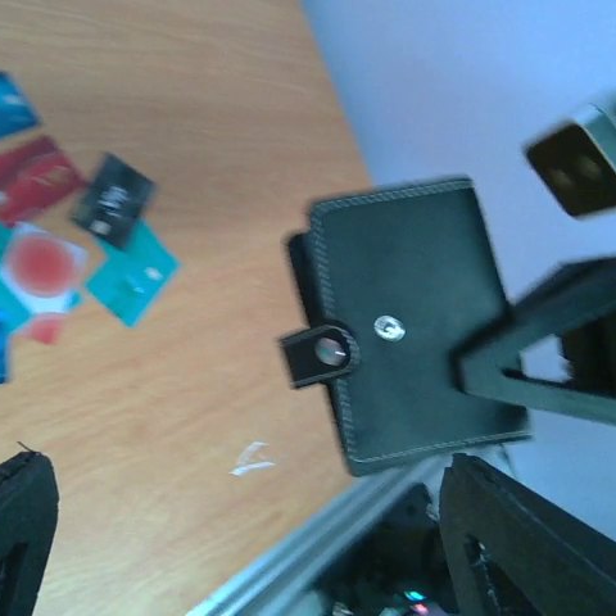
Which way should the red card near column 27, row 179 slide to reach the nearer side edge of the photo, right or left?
left
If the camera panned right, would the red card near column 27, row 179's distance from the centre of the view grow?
yes
